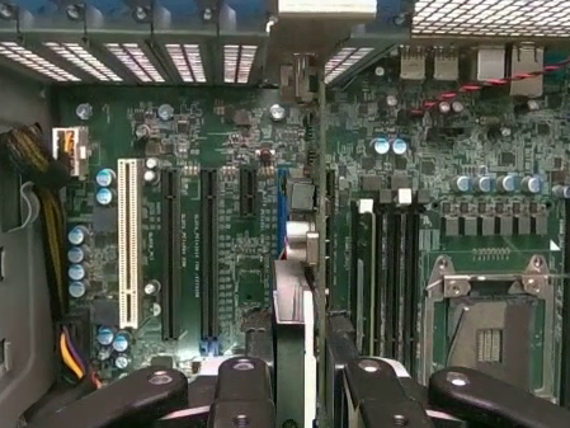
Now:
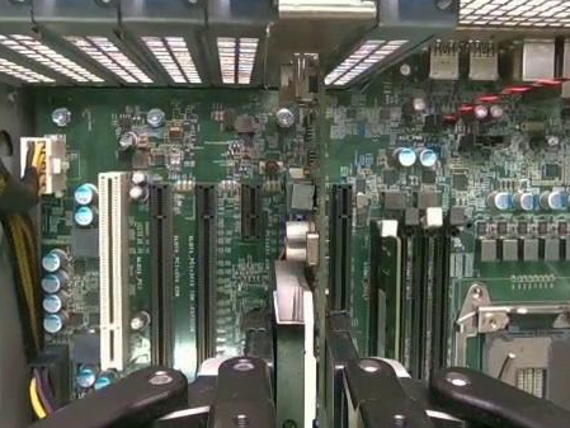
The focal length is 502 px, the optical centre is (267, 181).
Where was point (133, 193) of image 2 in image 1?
[147, 177]
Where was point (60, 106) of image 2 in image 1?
[83, 101]
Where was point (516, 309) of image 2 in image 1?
[476, 277]
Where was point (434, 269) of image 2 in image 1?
[406, 243]
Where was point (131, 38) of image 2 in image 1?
[157, 46]
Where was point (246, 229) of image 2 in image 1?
[244, 207]
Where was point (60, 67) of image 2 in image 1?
[90, 68]
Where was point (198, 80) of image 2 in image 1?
[203, 80]
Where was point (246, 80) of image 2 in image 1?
[245, 80]
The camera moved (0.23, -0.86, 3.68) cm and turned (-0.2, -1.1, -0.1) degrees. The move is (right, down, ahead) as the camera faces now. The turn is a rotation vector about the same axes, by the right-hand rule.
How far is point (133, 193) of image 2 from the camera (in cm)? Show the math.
Same point in image 1: (147, 177)
Lens distortion: small
Corrected for the turn = (147, 177) rotated by (0.2, 1.1, 0.1) degrees = (157, 175)
Disparity in x = 157 - 133 = 24 px
Pixels from centre = 157 - 267 = -110 px
Depth = (focal length * move right - pixels from centre * move ahead) / disparity = (502 * 0.23 - (-110) * 3.68) / 24 = (115.46 - (-404.8)) / 24 = 520.26 / 24 = 21.7 cm
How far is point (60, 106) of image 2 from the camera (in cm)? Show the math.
Same point in image 1: (83, 101)
Lens distortion: small
Corrected for the turn = (83, 101) rotated by (0.2, 1.1, 0.1) degrees = (94, 99)
Disparity in x = 94 - 60 = 34 px
Pixels from centre = 94 - 267 = -173 px
Depth = (focal length * move right - pixels from centre * move ahead) / disparity = (502 * 0.23 - (-173) * 3.68) / 34 = (115.46 - (-636.64)) / 34 = 752.1 / 34 = 22.1 cm
